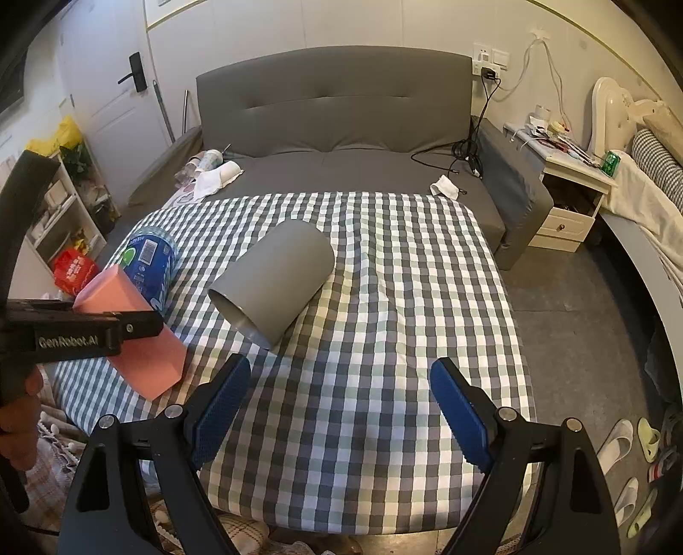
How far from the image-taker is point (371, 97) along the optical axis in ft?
2.64

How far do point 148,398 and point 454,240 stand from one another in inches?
14.43

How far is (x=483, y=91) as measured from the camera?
744 mm

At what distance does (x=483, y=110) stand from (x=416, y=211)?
2.718 feet

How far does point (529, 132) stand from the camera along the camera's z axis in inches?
29.47

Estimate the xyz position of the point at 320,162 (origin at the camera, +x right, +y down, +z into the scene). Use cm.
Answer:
(-7.8, -45.7, 88.8)

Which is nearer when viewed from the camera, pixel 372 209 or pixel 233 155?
pixel 372 209

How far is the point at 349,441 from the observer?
0.552 feet

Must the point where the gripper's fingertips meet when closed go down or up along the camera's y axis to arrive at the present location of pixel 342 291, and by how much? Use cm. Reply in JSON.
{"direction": "up", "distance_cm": 3.2}

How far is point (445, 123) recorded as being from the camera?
2.702 feet

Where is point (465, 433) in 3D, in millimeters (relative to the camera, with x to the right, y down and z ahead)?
(42, 49, 71)

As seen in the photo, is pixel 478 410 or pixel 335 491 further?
pixel 335 491

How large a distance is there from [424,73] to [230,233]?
36.83 inches

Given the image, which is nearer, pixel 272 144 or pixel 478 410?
pixel 478 410

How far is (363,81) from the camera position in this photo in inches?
30.02

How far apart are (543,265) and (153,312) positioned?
1.28 meters

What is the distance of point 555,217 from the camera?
831mm

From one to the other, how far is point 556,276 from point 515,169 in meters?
0.60

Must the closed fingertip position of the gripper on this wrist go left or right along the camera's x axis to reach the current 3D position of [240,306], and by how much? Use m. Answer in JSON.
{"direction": "left", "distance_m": 0.070}

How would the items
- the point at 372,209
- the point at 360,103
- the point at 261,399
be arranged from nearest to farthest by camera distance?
the point at 261,399
the point at 372,209
the point at 360,103

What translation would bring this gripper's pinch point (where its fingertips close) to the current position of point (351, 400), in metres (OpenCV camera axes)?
(0.007, 0.050, 0.059)

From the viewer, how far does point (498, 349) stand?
0.662ft

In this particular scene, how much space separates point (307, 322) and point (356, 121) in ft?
3.07

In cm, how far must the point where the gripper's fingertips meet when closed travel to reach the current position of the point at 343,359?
8.6

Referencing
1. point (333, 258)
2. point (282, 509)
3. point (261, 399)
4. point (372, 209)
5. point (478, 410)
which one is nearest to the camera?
point (478, 410)

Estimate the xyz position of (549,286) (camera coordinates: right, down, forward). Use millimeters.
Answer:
(868, 0, 847)

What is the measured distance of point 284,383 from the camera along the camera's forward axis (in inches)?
7.66
